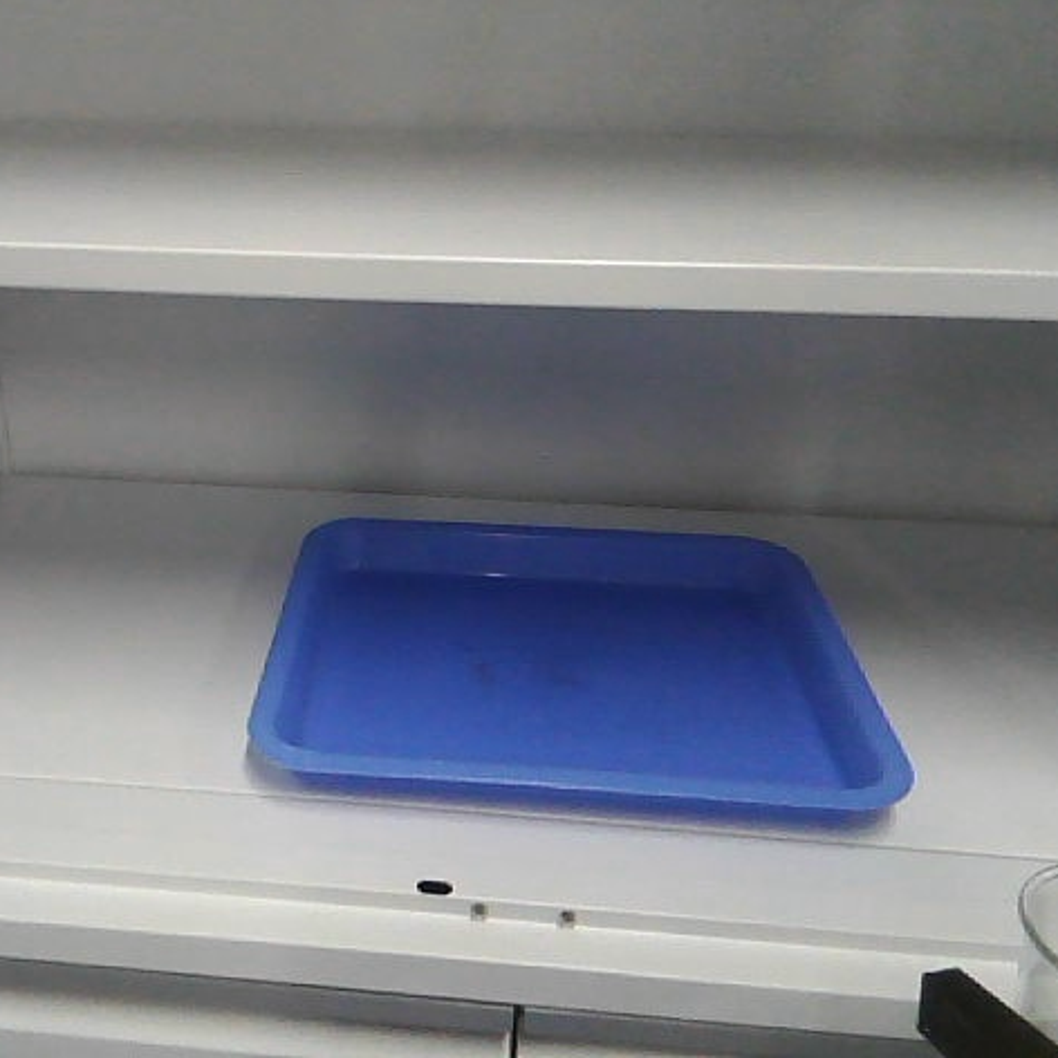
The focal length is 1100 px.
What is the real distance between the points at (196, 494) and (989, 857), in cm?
59.1
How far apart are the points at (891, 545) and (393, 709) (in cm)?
42.1
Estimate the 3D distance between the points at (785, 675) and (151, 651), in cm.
38.7
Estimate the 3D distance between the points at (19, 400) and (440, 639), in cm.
43.8
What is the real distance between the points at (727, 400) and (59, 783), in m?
0.568
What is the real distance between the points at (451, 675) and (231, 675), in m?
0.132
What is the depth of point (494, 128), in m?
0.789
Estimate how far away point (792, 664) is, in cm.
67.1
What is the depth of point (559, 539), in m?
0.770
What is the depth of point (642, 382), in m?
0.852
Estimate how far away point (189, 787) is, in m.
0.576
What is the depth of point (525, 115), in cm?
78.4
